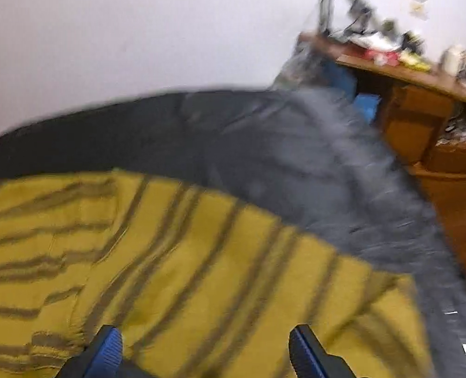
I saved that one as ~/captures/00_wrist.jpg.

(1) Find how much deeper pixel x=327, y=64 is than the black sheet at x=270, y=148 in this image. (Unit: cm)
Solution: 93.7
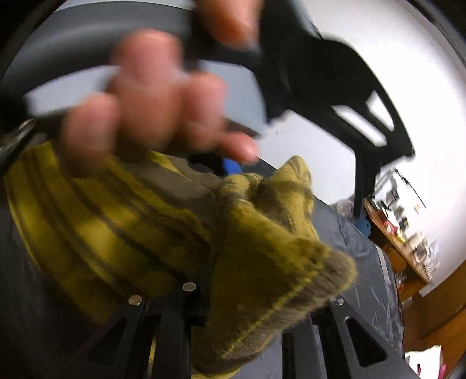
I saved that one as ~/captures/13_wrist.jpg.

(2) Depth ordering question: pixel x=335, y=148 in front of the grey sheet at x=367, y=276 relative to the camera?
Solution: no
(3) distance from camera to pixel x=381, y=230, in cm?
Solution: 107.2
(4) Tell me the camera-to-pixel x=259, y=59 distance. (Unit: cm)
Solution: 6.5
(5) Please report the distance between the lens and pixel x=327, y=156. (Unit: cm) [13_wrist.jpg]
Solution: 138.2
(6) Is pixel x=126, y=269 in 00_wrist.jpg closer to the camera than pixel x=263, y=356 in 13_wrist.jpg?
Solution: no
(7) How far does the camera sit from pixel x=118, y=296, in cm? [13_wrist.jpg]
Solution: 13.8
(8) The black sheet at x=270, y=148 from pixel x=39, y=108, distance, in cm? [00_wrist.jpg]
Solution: 152.2
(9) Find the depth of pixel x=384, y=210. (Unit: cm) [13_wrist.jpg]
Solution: 122.0
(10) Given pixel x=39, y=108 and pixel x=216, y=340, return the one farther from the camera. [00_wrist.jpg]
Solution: pixel x=39, y=108
